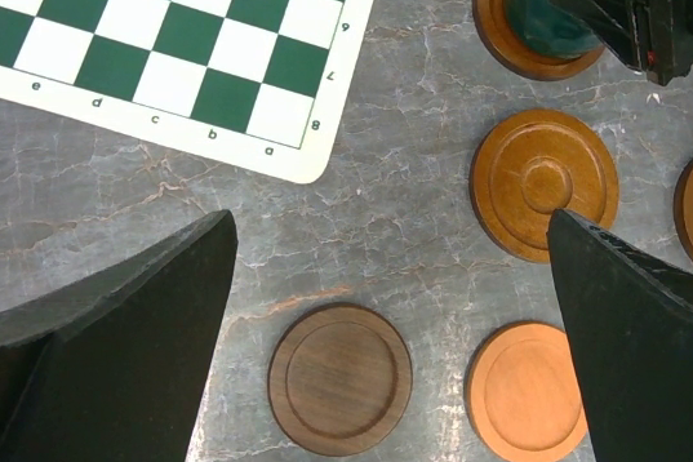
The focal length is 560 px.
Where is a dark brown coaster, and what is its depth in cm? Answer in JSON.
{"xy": [342, 365], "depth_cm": 34.6}
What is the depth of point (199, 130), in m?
0.361
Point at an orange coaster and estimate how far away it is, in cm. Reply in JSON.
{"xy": [524, 404], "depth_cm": 36.4}
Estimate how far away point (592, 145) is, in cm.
40.3
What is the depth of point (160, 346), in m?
0.101
